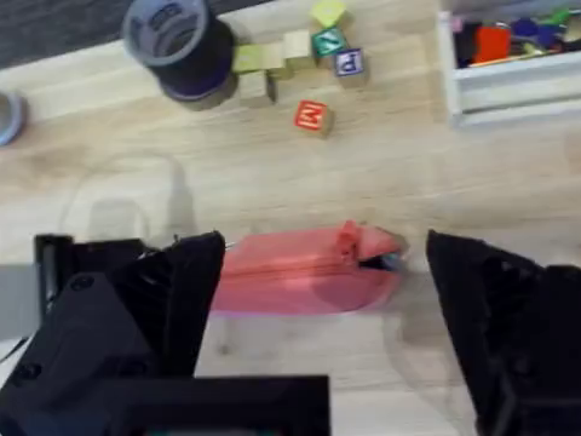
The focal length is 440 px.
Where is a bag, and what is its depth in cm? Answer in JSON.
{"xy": [315, 271], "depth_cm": 37.3}
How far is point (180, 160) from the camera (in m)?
0.526
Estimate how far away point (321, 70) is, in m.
0.505
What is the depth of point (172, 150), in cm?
53.1
